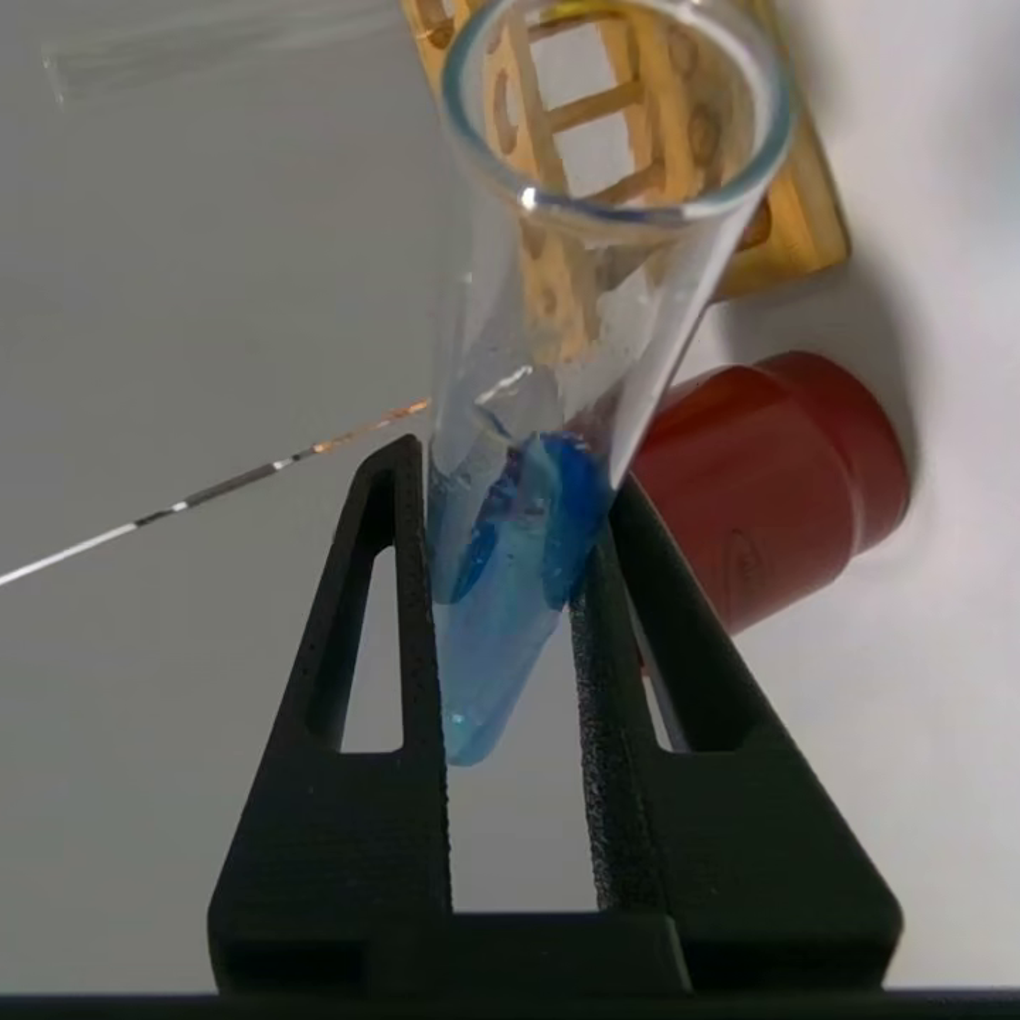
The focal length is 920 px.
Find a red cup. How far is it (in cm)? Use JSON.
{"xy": [769, 462], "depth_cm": 26.1}
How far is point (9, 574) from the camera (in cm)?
42.2
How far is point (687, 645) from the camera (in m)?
0.095
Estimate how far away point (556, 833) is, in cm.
49.3
